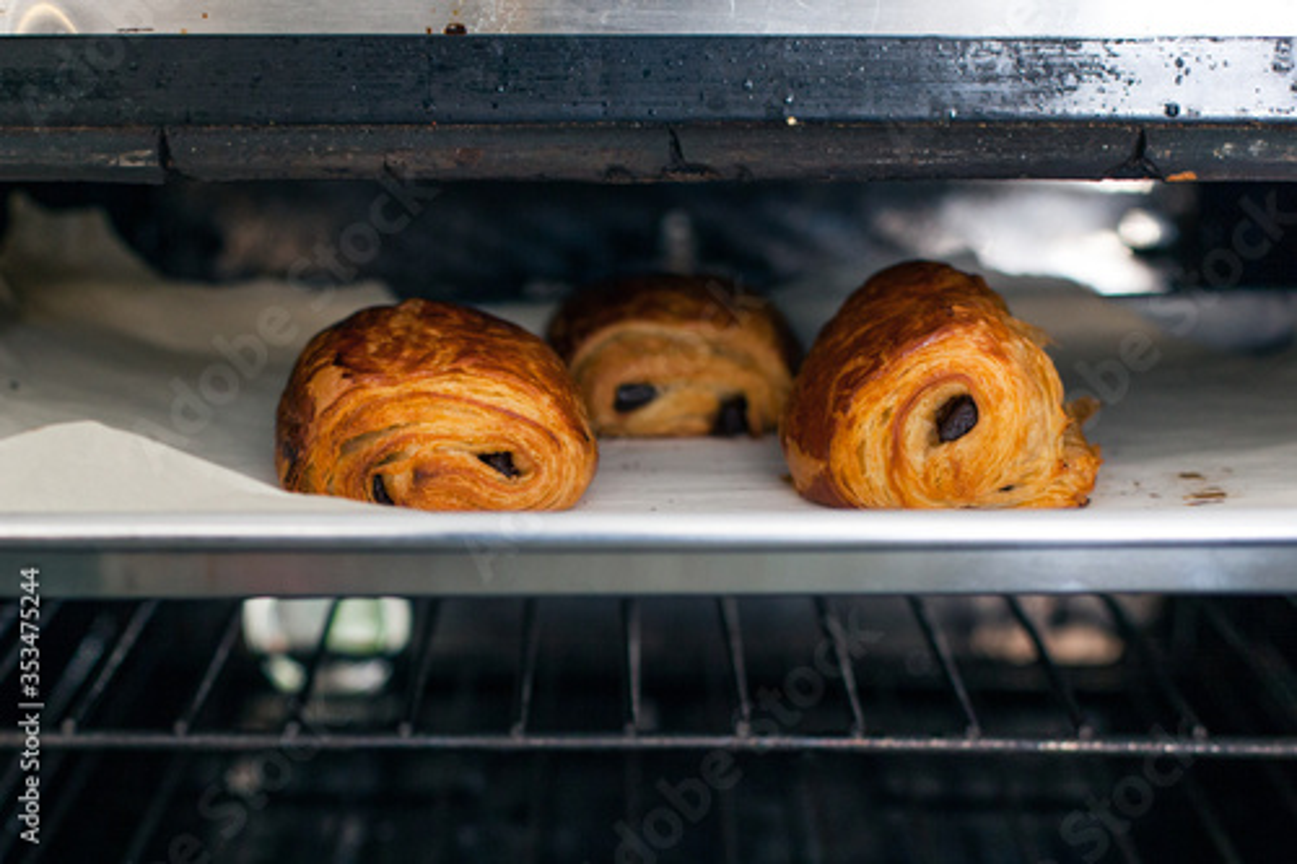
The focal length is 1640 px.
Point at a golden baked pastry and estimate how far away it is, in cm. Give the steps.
Position in the image: (434, 413)
Edge pixels: (281, 398), (592, 434)
Apparent span = sqrt((592 - 281)**2 + (434 - 398)**2) = 313 px
Actual span ~ 8.5 cm
Distance from the camera = focal length * actual span / apparent span = 1640 * 8.5 / 313 = 44.5 cm
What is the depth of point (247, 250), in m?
0.56
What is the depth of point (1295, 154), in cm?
38.5
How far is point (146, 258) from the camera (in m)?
0.56
